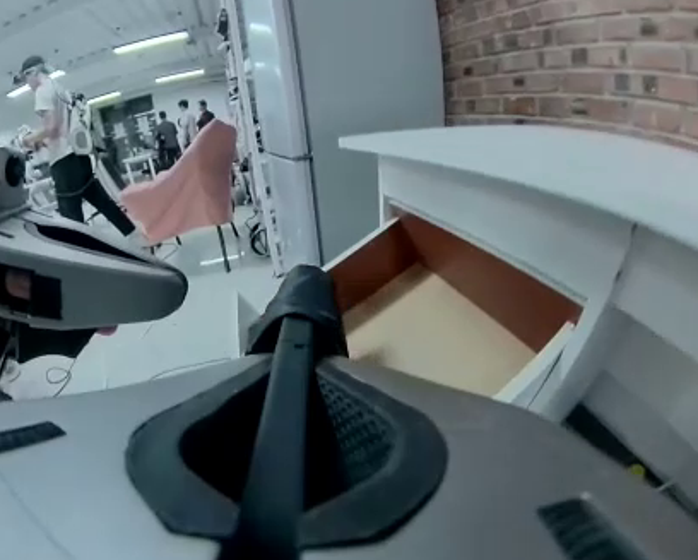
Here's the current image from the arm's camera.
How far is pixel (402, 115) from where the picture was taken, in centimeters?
~67.9 centimeters
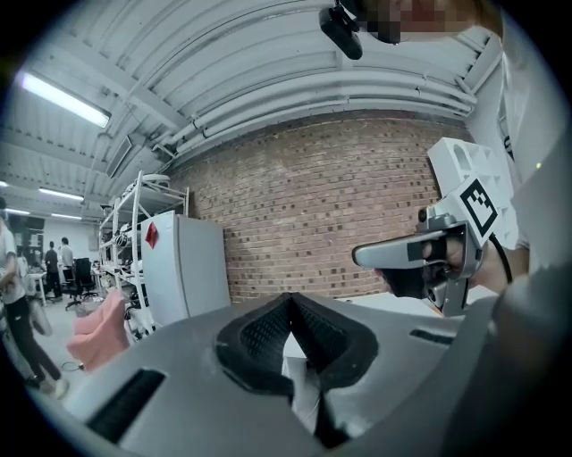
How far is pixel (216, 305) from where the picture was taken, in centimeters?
~96.1 centimeters
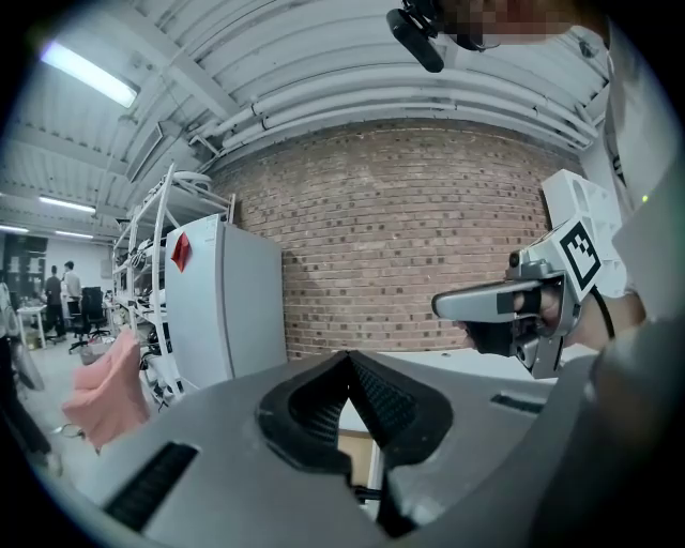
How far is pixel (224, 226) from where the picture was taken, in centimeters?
~59.8 centimeters
